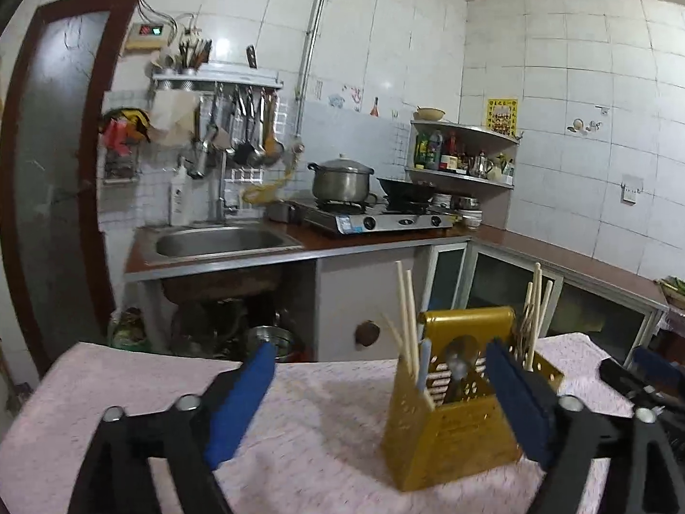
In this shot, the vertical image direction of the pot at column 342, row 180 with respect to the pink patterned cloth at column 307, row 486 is up.
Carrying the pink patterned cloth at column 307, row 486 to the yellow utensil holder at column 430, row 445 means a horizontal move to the right in the frame.
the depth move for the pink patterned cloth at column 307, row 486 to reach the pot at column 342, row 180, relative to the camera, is farther
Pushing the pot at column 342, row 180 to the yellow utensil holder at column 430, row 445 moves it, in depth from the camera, closer
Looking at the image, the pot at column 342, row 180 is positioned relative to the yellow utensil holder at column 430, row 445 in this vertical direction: up.
